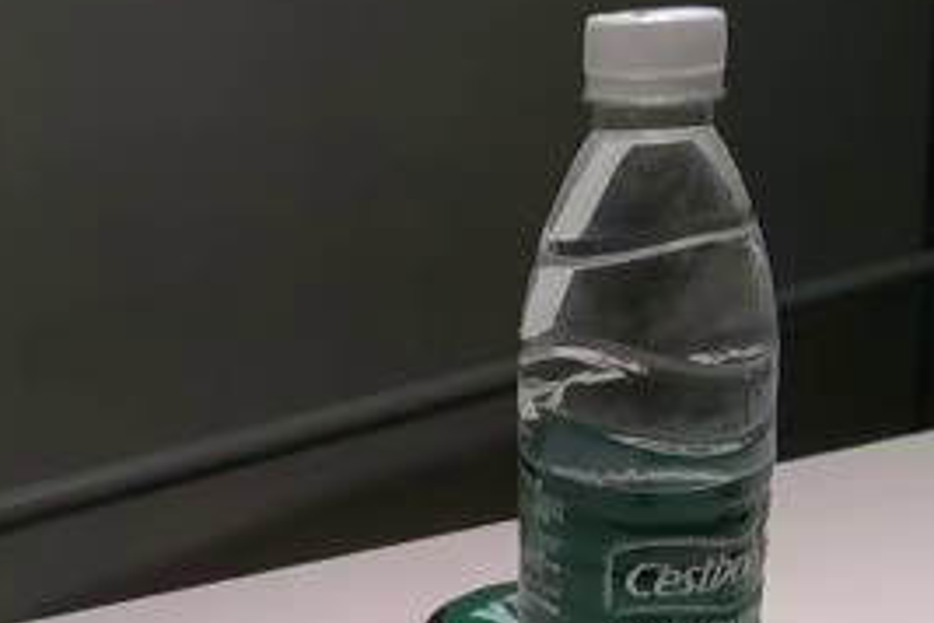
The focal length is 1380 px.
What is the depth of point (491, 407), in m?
1.224
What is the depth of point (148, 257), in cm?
101.3
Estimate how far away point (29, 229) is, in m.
0.964
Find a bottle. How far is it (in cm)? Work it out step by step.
Pixel: (648, 330)
Edges: (522, 449), (771, 449)
Size in the image = 771 - 522 = 249 px
True size: about 6.0 cm
Depth = focal length * true size / size in the image = 1380 * 6.0 / 249 = 33.3 cm
